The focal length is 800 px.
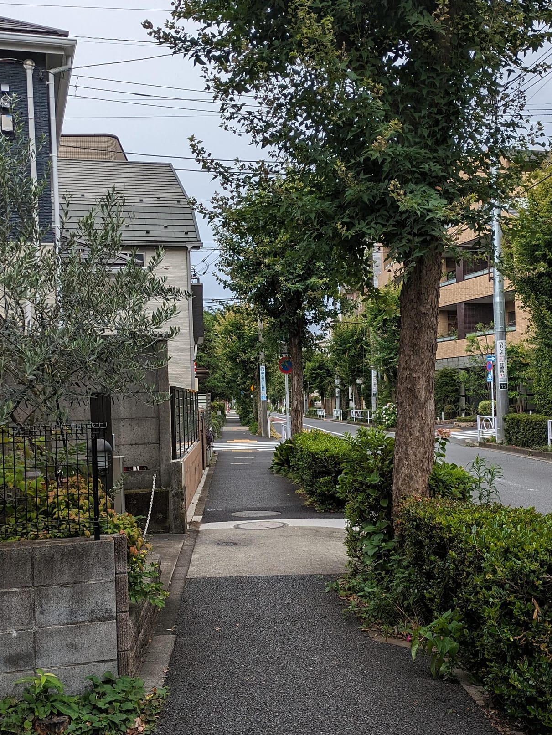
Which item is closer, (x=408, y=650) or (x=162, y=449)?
(x=408, y=650)

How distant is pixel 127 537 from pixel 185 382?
1959 cm

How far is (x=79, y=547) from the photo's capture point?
14.4 feet

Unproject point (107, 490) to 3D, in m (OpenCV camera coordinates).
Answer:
(-1.25, 0.91, 5.97)

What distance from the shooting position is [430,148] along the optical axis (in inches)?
238

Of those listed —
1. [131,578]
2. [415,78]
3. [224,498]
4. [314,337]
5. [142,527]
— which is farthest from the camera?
[314,337]

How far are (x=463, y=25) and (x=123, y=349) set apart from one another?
3587 millimetres

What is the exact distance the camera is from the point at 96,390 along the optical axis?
20.9 feet

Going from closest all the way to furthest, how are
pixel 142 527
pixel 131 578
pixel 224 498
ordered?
pixel 131 578
pixel 142 527
pixel 224 498

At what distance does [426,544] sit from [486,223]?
267 cm

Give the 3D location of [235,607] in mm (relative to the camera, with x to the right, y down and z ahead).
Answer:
(-335, 1988, 6617)

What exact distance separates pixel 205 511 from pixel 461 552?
879 centimetres

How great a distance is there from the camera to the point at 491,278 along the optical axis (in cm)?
3106

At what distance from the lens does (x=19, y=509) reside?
503cm

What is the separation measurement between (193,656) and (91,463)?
155 cm

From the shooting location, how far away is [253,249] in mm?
17213

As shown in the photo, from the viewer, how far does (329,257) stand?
664 cm

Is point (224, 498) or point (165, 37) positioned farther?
point (224, 498)

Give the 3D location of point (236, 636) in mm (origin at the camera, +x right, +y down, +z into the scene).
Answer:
(-289, 1965, 5839)

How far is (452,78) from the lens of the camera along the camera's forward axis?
20.2 feet

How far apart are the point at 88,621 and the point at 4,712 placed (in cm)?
60

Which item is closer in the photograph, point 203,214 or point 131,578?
point 131,578

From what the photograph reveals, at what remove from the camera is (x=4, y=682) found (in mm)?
4272
